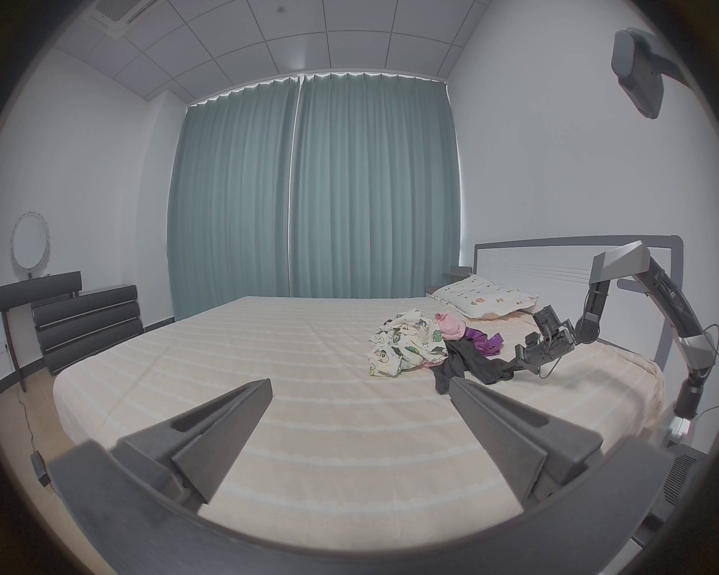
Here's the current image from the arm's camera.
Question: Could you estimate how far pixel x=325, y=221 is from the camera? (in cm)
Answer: 176 centimetres

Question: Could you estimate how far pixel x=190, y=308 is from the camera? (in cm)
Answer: 189 centimetres

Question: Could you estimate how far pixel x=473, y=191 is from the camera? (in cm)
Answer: 148 centimetres

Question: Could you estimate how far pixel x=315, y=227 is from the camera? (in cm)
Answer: 176 centimetres

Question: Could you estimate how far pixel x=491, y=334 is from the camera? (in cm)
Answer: 72 centimetres

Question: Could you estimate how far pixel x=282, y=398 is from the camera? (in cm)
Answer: 39 centimetres

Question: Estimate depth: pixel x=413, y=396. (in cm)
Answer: 41 centimetres

